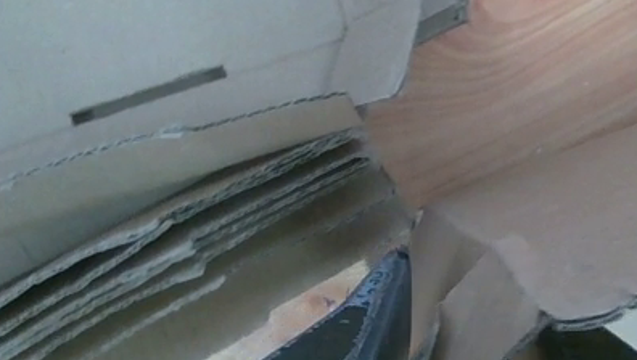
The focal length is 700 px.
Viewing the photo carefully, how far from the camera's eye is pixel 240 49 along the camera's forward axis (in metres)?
0.224

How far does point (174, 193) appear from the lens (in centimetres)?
20.8

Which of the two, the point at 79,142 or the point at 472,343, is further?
the point at 79,142

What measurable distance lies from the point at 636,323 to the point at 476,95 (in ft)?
0.381

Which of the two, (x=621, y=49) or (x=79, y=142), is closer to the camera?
(x=79, y=142)

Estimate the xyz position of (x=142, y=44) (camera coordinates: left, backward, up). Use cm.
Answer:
(5.3, -23.1, 4.2)

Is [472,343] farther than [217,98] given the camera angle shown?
No

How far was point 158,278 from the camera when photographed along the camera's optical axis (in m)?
0.209

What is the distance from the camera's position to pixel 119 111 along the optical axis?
0.231m

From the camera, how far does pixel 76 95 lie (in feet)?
0.768

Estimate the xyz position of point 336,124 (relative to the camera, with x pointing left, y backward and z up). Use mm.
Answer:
(-6, -193, 15)

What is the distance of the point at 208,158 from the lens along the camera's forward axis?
19.6cm

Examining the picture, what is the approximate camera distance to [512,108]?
27.8cm

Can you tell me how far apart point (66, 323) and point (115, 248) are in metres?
0.025

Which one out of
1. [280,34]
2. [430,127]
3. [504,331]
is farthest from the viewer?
[430,127]

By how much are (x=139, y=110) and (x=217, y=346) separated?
0.077 metres

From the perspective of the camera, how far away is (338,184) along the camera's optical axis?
21.5 cm

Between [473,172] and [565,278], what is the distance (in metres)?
0.189

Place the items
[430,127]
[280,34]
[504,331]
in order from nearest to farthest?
[504,331]
[280,34]
[430,127]

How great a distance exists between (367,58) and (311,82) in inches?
0.89

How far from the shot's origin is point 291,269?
0.225m

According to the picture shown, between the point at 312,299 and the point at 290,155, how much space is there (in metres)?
0.090

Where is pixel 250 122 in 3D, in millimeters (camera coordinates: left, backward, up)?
(16, -179, 14)
